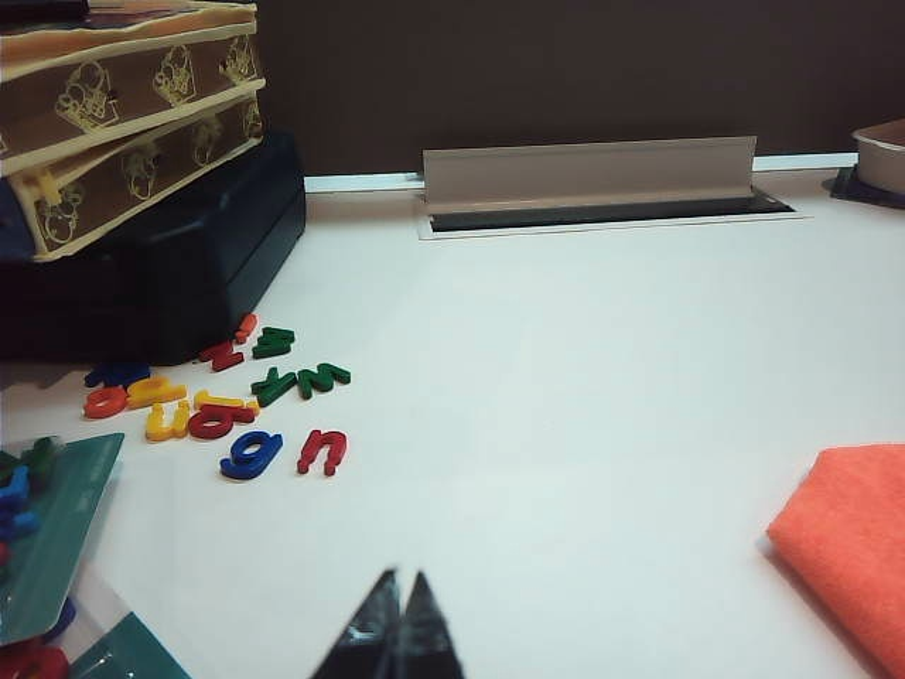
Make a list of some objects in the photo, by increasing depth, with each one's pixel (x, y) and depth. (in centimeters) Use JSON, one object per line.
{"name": "green card package", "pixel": [41, 565], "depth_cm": 24.4}
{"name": "red cloth", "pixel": [842, 531], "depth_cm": 27.4}
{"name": "blue plastic letter", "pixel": [242, 464], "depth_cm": 33.2}
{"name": "brown patterned fabric box", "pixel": [55, 108], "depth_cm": 33.2}
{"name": "red plastic letter", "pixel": [335, 442], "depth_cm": 34.5}
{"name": "brown patterned fabric box", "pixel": [68, 204], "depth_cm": 35.8}
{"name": "red plastic letter", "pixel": [211, 422], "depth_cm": 36.8}
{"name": "red plastic letter", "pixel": [102, 402], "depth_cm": 38.5}
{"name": "black case", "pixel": [178, 277], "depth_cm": 39.5}
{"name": "red plastic letter", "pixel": [221, 355], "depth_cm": 42.1}
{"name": "red plastic letter", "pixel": [249, 321], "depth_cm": 45.8}

